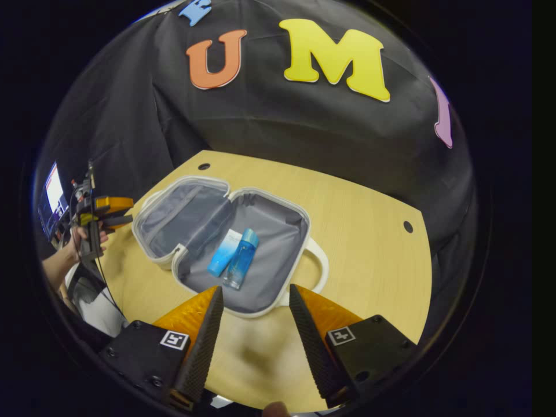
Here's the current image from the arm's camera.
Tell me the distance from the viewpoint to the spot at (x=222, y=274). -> 36.6 centimeters
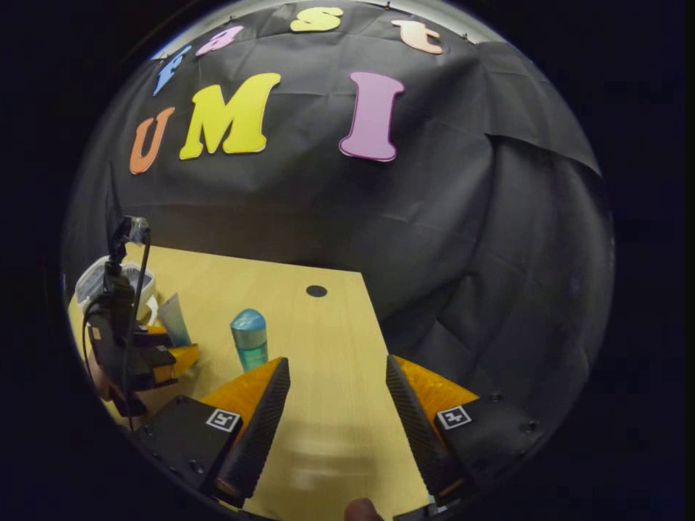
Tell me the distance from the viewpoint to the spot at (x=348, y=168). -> 65.3 centimeters
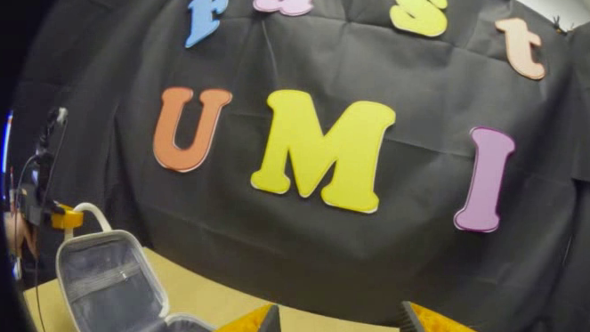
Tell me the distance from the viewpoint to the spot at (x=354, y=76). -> 79.7 centimeters
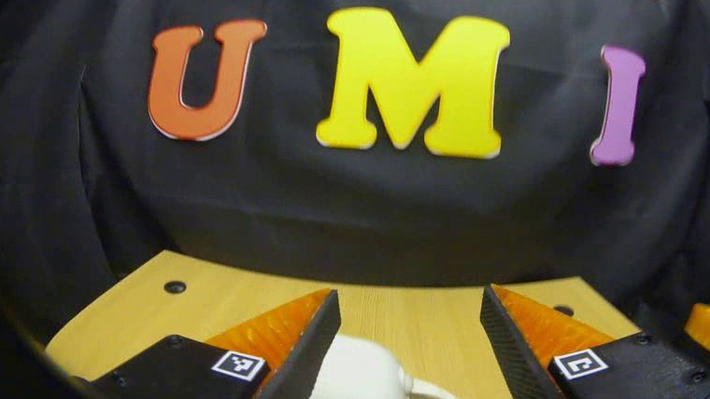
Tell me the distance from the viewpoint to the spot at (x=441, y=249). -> 56.0 centimeters
